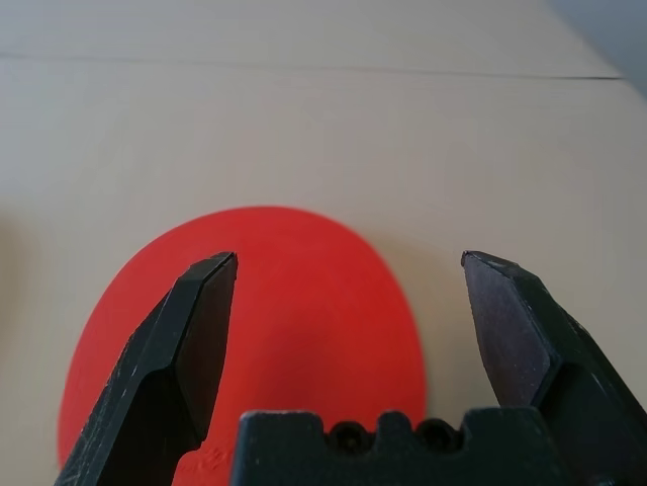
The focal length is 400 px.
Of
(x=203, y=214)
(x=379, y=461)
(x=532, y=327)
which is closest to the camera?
(x=379, y=461)

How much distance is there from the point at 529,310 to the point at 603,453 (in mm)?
29

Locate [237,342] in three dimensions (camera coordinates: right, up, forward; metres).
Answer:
(-0.033, -0.040, 0.161)

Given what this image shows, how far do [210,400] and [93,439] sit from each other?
3.5 cm

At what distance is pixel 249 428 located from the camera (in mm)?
62

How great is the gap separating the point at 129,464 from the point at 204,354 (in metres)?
0.030

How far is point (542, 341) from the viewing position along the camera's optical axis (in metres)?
0.082

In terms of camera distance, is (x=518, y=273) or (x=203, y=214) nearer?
(x=518, y=273)

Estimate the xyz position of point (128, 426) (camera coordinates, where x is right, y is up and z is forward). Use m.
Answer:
(-0.032, -0.031, 0.066)

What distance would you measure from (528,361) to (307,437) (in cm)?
5.4

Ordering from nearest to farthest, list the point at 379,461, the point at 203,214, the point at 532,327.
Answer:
the point at 379,461, the point at 532,327, the point at 203,214

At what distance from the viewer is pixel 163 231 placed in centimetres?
21.1

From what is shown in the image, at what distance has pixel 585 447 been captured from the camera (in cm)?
7.4

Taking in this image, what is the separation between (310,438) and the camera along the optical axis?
0.061 m

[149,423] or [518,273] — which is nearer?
[149,423]

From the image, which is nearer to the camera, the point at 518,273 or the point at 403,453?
the point at 403,453

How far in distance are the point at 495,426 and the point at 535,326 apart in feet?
0.105

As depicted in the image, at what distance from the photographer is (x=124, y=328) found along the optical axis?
166 millimetres

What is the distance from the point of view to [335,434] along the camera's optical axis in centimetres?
6.2

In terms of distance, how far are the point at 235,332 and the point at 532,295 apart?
11.3cm

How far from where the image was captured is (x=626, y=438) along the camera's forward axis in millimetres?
65

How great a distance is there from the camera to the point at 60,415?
0.481ft

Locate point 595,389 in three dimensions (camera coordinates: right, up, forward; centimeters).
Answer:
(5.1, -2.7, 7.2)
